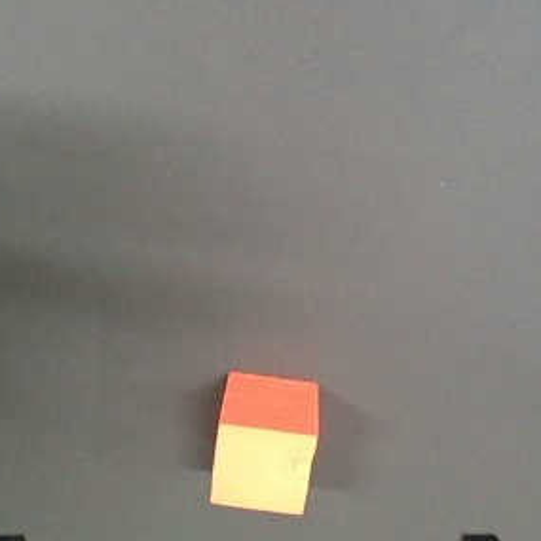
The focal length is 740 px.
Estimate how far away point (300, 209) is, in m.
0.442
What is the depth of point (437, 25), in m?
0.395
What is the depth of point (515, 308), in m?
0.464
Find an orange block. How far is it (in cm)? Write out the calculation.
Pixel: (270, 412)
Endpoints: (257, 510), (275, 378)
Span in pixels = √((275 - 257)² + (510 - 378)²) = 133 px
True span ≈ 8.4 cm
Depth = focal length · true span / span in pixels = 740 · 8.4 / 133 = 46.7 cm
